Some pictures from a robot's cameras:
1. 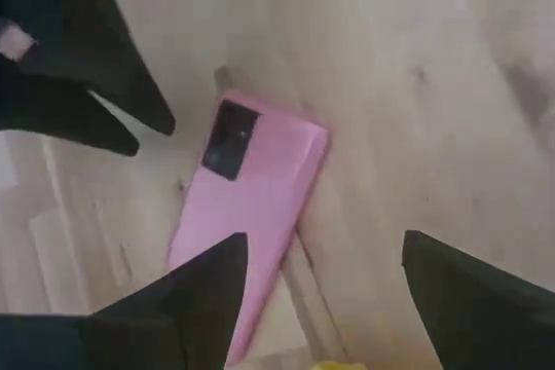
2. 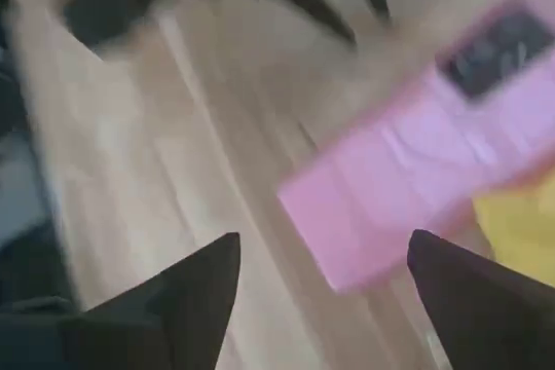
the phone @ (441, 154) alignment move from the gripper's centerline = Right by 2.3 inches, then up by 0.6 inches
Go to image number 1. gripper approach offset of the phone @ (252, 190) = 3.0 inches
